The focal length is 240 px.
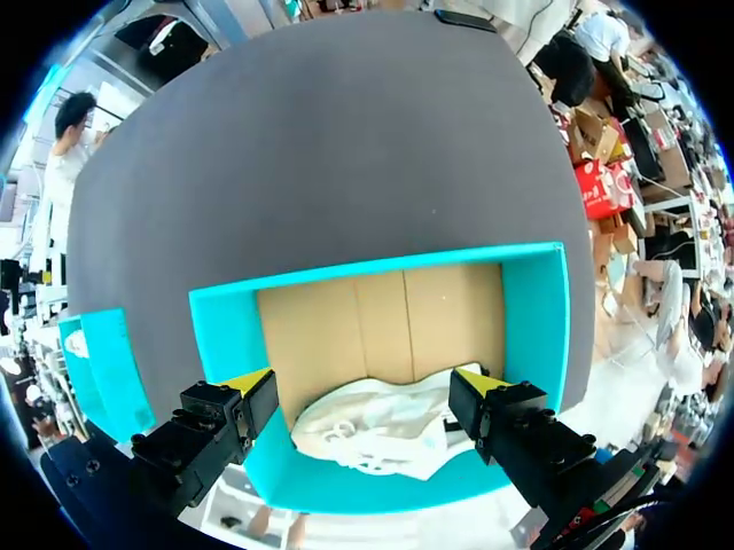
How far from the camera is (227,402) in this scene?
6.3cm

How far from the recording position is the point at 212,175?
33.5cm

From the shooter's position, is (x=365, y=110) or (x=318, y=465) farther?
(x=365, y=110)

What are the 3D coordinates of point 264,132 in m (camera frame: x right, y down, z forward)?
(-0.170, -0.250, 0.329)

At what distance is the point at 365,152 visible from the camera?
32.3 centimetres

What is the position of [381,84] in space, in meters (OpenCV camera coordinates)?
(0.029, -0.339, 0.317)

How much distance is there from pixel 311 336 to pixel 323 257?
0.111 metres

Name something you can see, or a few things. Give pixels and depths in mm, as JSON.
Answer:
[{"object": "beige shoe", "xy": [380, 432], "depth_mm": 230}]

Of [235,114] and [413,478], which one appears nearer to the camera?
[413,478]

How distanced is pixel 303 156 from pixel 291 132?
0.184 ft

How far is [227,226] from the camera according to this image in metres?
0.335

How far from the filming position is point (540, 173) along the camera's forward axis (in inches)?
12.14

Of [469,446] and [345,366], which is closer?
[469,446]

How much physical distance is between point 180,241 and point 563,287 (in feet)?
1.822

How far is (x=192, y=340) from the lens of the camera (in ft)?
1.129

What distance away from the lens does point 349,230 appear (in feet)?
1.071

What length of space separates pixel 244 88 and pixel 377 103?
0.281 meters

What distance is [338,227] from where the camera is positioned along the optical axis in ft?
1.073
